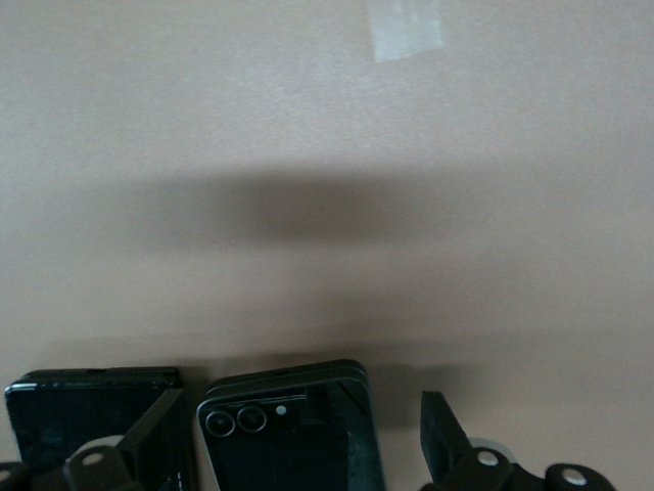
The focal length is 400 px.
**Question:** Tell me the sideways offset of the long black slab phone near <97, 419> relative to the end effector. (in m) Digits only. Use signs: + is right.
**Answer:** -0.089

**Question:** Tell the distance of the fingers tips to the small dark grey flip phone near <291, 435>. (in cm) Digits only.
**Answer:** 1.4

